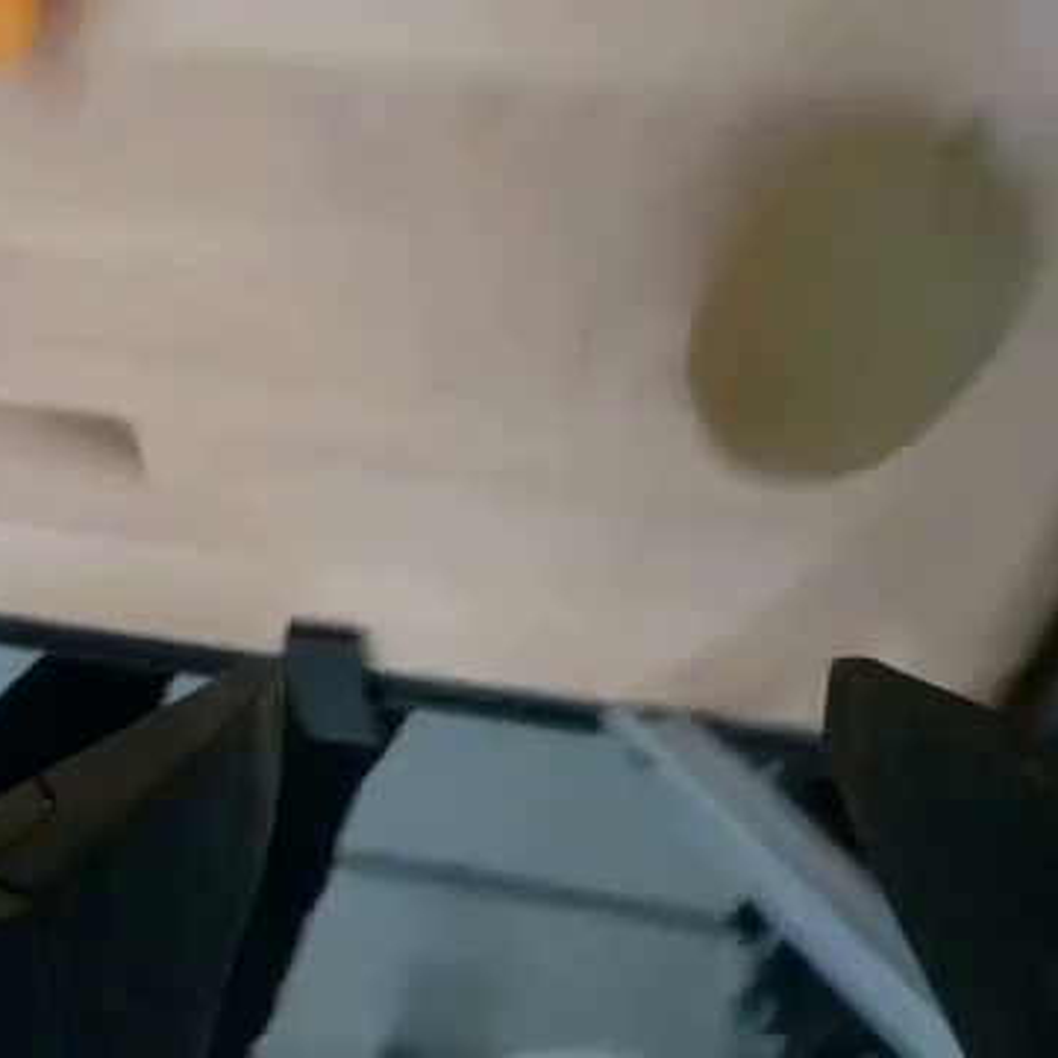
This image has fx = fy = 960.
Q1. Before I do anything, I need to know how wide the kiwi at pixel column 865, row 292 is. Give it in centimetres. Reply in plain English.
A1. The span of the kiwi at pixel column 865, row 292 from edge to edge is 8.8cm.

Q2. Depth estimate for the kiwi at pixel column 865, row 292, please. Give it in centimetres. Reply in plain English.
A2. From where the picture was taken, the kiwi at pixel column 865, row 292 is about 21.5cm away.

